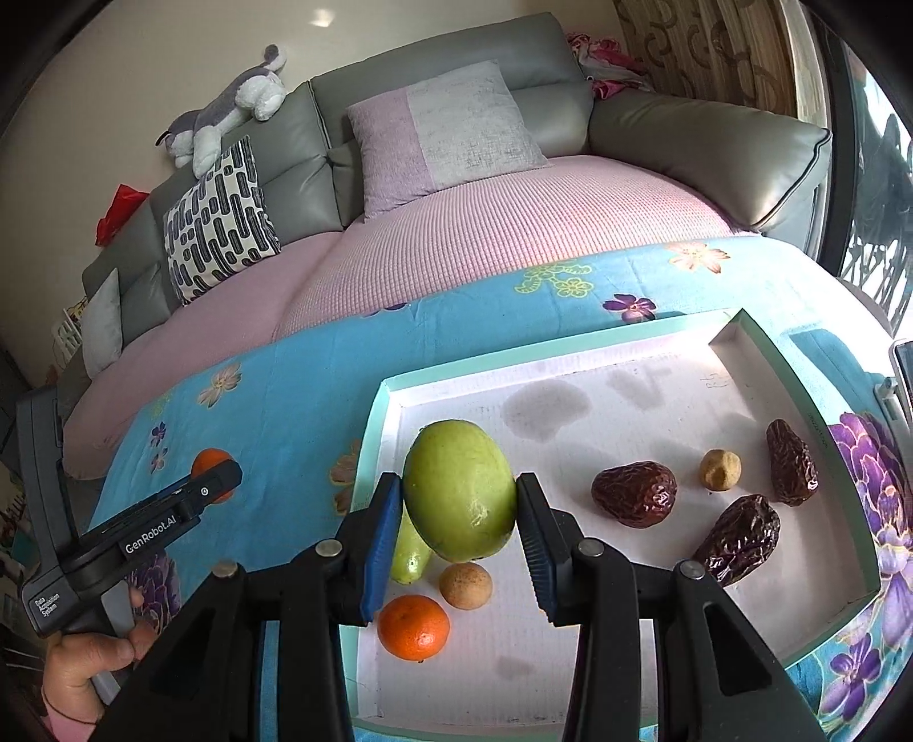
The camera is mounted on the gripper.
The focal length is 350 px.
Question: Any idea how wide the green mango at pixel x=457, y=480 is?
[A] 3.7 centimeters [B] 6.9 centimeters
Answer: A

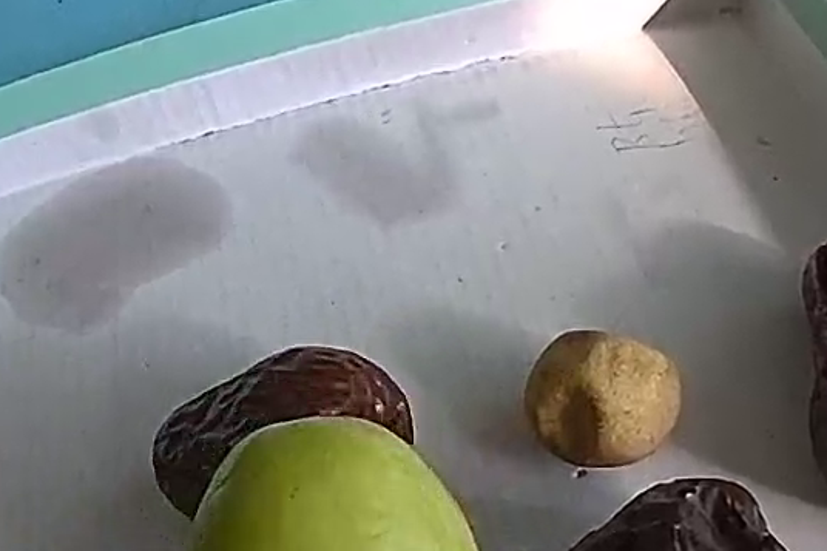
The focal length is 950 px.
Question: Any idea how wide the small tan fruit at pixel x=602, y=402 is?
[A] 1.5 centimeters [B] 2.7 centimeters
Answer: B

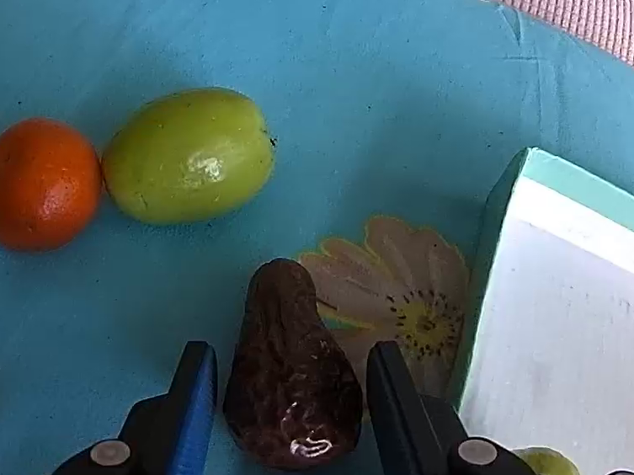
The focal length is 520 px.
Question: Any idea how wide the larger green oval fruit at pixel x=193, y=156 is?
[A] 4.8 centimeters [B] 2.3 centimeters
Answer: A

